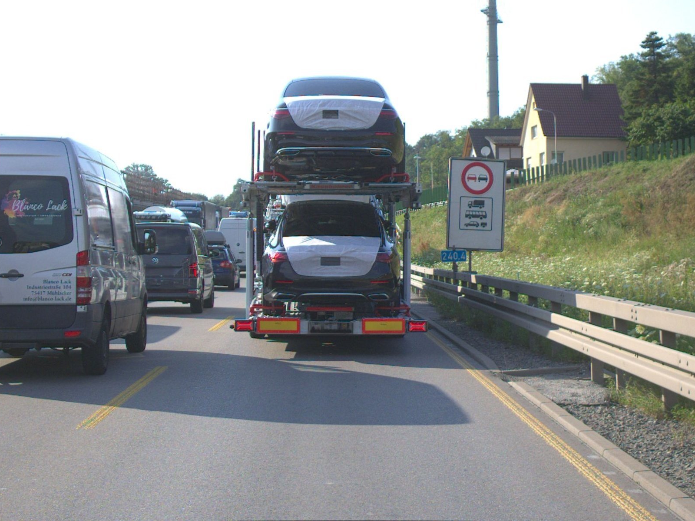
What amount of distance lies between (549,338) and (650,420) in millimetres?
7773

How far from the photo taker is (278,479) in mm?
9454

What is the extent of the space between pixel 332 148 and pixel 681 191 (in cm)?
5295

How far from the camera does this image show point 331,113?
1891 cm

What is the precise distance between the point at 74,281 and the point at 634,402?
5752 millimetres

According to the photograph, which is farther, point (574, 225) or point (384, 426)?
point (574, 225)

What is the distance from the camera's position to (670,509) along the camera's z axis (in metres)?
8.47

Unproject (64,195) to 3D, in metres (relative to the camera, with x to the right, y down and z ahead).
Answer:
(-2.90, -0.66, 15.23)

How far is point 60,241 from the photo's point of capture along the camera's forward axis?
49.8ft

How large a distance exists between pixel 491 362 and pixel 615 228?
43253 millimetres

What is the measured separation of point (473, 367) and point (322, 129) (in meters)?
3.58

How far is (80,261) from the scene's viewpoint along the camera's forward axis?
49.8ft

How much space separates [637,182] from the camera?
79.7m

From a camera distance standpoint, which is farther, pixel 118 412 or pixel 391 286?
pixel 391 286

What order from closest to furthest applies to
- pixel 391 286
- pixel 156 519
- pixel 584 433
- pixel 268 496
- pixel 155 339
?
pixel 156 519, pixel 268 496, pixel 584 433, pixel 391 286, pixel 155 339

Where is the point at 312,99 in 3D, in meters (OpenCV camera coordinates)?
(-0.45, -2.06, 19.09)

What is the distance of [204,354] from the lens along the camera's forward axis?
788 inches

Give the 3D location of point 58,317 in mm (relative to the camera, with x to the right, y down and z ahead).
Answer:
(-2936, 573, 15121)

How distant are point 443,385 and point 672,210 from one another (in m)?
52.6

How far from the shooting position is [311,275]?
62.2ft

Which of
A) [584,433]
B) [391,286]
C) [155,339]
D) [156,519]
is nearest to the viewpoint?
[156,519]

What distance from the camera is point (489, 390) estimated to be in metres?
15.0

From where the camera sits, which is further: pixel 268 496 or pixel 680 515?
pixel 268 496
